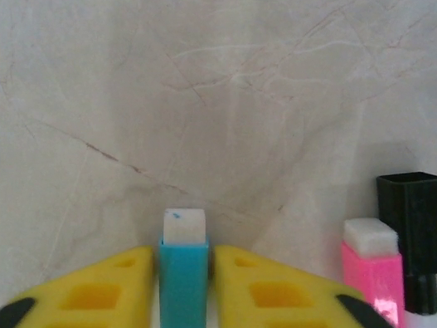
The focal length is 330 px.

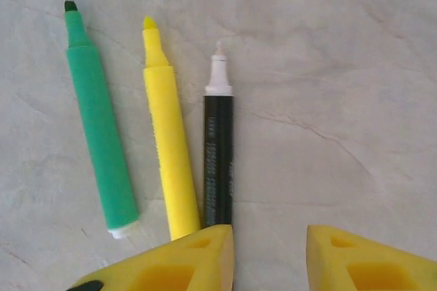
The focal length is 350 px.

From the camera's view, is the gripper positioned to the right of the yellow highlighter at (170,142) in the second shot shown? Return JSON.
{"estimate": true}

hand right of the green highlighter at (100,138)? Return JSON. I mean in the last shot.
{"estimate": true}

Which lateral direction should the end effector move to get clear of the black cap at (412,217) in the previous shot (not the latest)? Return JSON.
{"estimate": "left"}

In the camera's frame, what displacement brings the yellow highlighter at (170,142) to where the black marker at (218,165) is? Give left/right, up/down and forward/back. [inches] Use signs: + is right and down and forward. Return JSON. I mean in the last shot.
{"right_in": 0.9, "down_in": 0.4, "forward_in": 0.0}

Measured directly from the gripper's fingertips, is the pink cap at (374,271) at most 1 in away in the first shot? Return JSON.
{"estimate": false}

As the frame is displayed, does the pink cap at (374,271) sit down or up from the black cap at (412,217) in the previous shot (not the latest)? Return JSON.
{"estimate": "down"}

